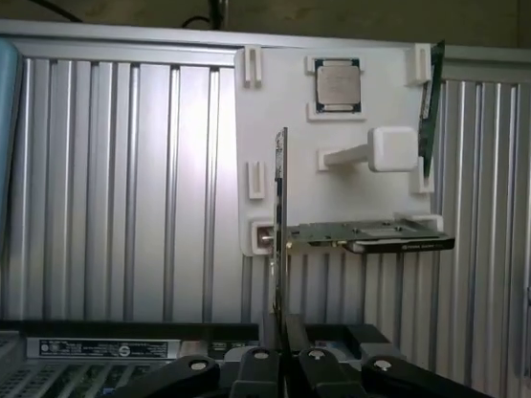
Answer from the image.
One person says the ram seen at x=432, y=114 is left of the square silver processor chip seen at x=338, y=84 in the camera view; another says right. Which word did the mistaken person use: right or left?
left

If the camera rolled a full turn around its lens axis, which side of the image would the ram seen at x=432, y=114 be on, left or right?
right

